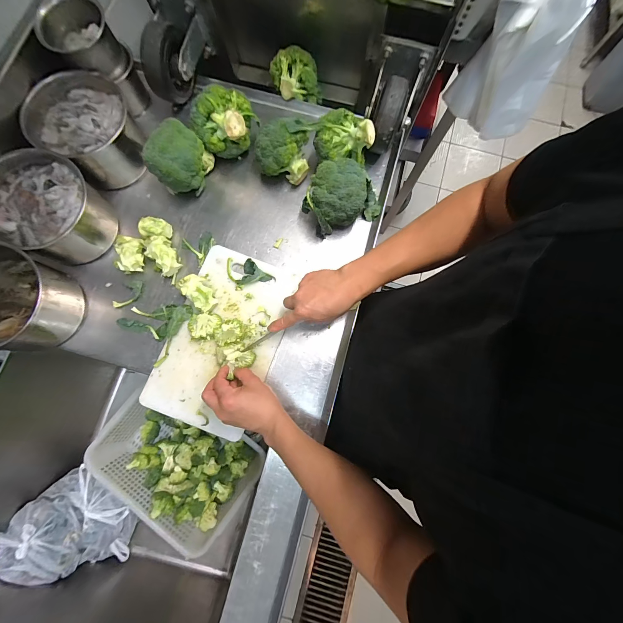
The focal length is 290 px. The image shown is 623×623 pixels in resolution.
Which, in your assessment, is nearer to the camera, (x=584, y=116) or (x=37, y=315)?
(x=37, y=315)

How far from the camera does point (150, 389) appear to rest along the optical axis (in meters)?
0.518

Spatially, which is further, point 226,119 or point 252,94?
point 252,94

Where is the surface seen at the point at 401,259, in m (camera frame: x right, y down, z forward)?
(0.128, -0.073, 0.406)

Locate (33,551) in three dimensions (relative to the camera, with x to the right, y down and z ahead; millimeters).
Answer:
(-593, 513, 611)

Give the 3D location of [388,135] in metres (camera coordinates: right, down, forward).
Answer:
(0.145, -0.333, 0.540)

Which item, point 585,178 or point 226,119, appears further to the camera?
point 226,119

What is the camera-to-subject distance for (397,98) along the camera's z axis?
20.30 inches

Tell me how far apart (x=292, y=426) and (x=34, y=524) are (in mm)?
665

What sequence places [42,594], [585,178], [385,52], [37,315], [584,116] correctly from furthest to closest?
[584,116] → [42,594] → [385,52] → [37,315] → [585,178]

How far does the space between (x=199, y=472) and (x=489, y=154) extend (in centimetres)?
215.0

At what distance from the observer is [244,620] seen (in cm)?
46.3

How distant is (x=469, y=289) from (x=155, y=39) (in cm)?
68.4

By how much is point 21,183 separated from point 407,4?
720 millimetres

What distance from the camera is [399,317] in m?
0.341

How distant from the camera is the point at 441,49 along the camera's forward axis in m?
0.523

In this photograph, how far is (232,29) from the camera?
640 millimetres

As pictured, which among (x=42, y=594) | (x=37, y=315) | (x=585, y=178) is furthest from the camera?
(x=42, y=594)

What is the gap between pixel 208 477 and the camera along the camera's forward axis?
0.782 meters

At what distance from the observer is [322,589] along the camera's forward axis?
1226 mm

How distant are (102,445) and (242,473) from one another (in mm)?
380

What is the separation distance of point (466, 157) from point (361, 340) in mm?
1852

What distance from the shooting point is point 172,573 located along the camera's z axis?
75.2cm
